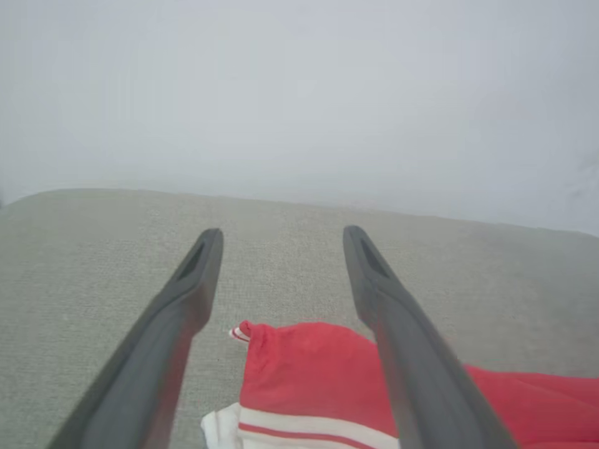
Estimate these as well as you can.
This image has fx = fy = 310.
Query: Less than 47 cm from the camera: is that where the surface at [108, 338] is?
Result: Yes
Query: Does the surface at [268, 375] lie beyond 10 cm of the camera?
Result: Yes
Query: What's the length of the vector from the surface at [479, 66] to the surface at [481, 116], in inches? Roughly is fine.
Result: 4 in
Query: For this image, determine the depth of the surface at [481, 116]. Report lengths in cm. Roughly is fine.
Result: 63 cm
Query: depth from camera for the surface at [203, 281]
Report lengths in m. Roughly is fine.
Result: 0.08 m
